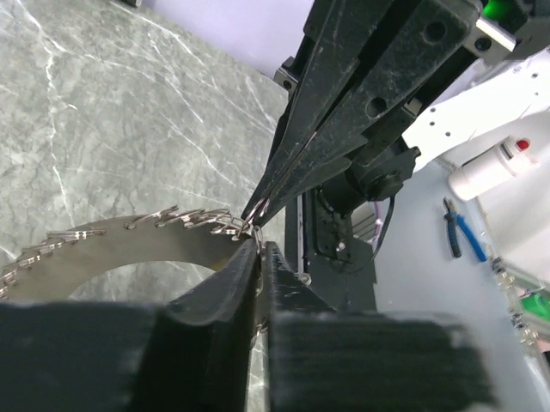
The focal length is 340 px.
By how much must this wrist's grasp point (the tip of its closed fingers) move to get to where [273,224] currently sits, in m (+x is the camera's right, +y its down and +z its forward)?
(0.006, 0.004, 0.289)

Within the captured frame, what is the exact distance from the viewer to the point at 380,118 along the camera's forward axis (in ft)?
0.552

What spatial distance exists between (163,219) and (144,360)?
0.144 m

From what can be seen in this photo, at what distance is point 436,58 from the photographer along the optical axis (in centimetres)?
12.4

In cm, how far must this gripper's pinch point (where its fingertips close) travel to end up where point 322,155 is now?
5.0

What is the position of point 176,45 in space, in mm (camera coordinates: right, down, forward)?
(-150, -250, 514)

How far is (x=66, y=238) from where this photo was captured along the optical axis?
15.3cm

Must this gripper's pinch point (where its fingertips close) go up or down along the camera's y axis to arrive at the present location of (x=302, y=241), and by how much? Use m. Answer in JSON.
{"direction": "down", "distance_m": 0.027}

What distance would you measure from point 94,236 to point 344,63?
136 mm

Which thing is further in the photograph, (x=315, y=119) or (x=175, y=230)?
(x=175, y=230)

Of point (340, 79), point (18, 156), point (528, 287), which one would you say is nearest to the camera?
point (340, 79)

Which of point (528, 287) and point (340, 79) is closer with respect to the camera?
point (340, 79)

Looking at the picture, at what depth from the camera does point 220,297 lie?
0.084 m

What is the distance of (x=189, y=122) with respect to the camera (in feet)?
1.467

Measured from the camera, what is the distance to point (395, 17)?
0.411 ft

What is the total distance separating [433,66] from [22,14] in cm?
47.1

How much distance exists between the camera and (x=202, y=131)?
1.480 ft

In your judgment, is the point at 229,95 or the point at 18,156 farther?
the point at 229,95

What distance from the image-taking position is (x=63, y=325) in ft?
0.107

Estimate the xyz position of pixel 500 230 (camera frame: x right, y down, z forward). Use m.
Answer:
(0.768, 0.076, 1.129)

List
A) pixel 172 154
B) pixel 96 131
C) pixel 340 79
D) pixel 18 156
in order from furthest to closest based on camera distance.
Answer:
pixel 172 154
pixel 96 131
pixel 18 156
pixel 340 79

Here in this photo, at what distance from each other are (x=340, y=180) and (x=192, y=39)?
33.6 centimetres

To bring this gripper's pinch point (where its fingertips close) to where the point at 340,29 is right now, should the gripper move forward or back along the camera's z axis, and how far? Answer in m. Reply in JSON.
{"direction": "back", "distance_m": 0.018}

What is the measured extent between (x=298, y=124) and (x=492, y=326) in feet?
2.116

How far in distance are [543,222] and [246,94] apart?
109.8 centimetres

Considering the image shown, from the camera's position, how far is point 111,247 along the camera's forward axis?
162 millimetres

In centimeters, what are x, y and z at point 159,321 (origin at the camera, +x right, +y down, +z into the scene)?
(-1.2, 1.1, 3.4)
